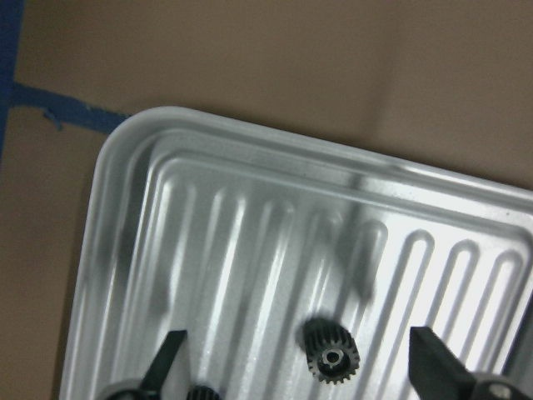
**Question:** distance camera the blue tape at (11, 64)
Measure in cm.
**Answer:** 14.0 cm

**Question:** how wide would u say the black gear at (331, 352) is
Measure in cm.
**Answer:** 2.0 cm

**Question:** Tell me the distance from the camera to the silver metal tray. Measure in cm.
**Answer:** 15.4 cm

